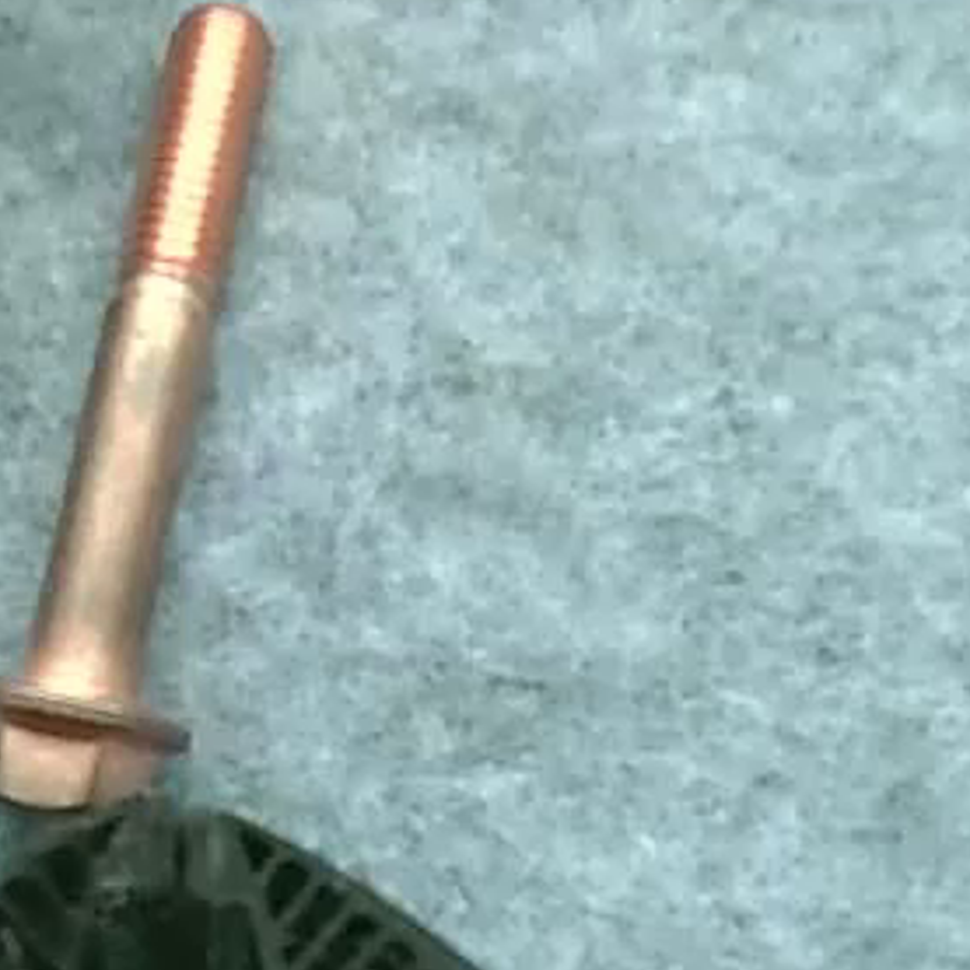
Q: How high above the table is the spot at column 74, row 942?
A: 0.03 metres
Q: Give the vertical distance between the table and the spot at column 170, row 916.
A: 0.02 metres
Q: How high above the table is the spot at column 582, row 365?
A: 0.00 metres
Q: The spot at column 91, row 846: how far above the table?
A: 0.02 metres
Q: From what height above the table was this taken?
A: 0.14 metres
